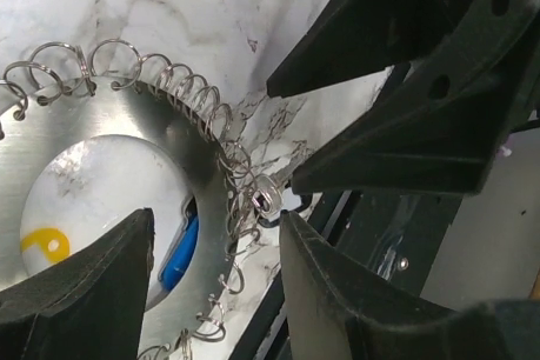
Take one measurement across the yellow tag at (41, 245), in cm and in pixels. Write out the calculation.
True span ≈ 1.9 cm
Edge pixels: (21, 245), (68, 245)
Span in the image = 68 − 21 = 47 px
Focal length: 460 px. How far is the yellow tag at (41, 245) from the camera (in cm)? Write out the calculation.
Distance = focal length × true span / span in the image = 460 × 1.9 / 47 = 18.6 cm
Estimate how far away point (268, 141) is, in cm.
28.1
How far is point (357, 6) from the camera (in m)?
0.214
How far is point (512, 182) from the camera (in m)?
0.513
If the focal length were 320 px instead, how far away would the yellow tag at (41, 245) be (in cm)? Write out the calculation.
Distance = focal length × true span / span in the image = 320 × 1.9 / 47 = 12.9 cm
